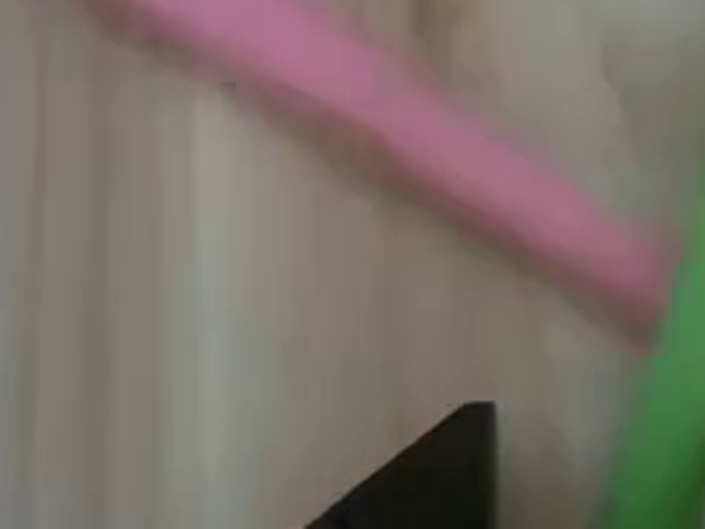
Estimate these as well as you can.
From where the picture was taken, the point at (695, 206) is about 121 millimetres away.
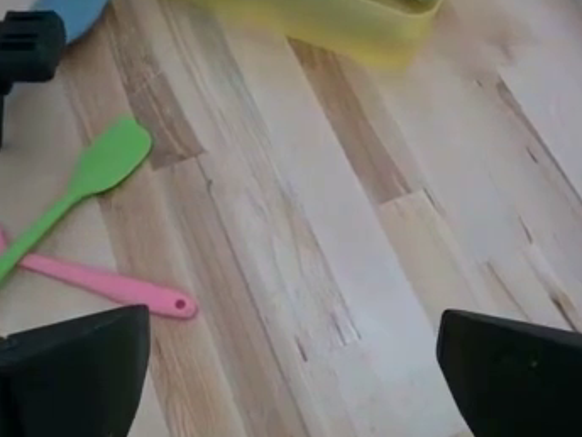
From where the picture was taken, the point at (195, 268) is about 361 millimetres away.
